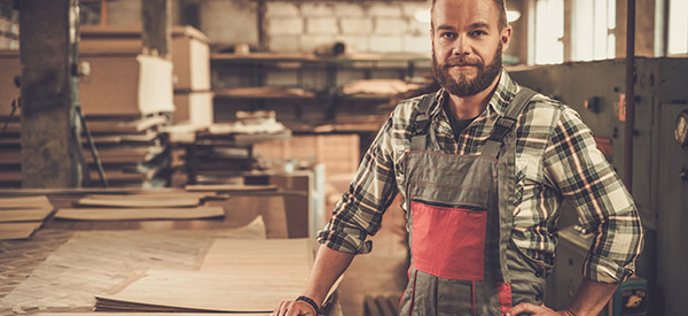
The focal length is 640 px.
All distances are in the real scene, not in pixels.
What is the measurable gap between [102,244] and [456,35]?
133 centimetres

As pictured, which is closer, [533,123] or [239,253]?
[533,123]

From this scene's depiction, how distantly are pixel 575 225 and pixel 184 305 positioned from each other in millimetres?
2015

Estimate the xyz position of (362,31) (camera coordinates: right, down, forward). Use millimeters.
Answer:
(286, -1907, 9719)

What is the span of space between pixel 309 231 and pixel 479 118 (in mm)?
2169

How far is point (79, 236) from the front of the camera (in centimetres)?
214

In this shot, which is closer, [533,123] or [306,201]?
[533,123]

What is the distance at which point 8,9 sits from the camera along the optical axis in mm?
7359

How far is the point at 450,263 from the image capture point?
1303 mm

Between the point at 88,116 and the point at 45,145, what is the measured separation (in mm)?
1165

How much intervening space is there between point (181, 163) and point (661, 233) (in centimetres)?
402

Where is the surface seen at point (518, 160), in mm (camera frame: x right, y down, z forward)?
(351, 5, 1290)

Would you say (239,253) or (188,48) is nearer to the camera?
(239,253)

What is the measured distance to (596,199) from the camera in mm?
1259

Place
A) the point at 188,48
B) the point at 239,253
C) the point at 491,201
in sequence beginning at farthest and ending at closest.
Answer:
the point at 188,48 > the point at 239,253 > the point at 491,201

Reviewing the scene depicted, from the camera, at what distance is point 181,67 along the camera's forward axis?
666 cm

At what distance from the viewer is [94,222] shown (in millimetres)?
2365

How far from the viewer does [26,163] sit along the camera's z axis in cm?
340

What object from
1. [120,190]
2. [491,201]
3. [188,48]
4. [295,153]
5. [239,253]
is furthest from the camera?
[295,153]

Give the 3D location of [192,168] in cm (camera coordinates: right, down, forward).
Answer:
(-119, 8, 503)

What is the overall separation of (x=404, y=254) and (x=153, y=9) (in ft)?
10.7

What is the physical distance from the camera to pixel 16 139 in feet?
15.4

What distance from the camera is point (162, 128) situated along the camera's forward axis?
17.5 feet
